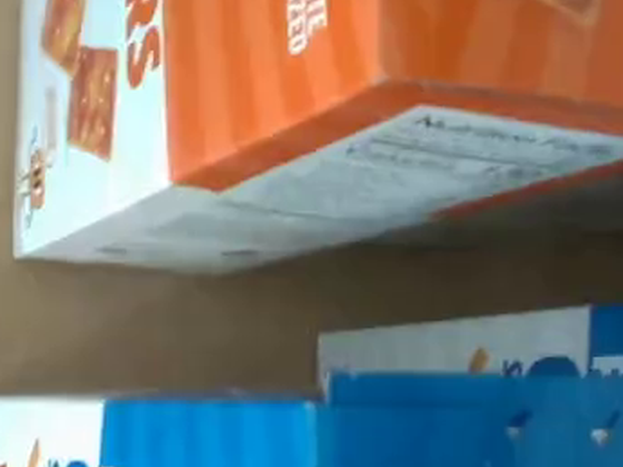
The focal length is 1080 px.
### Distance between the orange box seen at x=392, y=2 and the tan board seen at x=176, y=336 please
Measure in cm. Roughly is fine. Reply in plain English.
The orange box seen at x=392, y=2 and the tan board seen at x=176, y=336 sit about 21 cm from each other.

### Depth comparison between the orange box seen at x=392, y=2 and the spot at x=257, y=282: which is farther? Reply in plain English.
Between the orange box seen at x=392, y=2 and the spot at x=257, y=282, the one lying at greater depth is the spot at x=257, y=282.

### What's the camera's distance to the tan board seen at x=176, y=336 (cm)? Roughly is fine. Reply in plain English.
The tan board seen at x=176, y=336 is at a depth of 35 cm.

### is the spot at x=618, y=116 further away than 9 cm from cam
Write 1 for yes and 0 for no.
1

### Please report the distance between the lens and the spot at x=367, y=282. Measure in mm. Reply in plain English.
Along the camera's viewing axis, the spot at x=367, y=282 is 390 mm out.

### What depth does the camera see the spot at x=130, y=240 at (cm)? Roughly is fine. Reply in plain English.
Looking through the camera, the spot at x=130, y=240 is about 29 cm away.

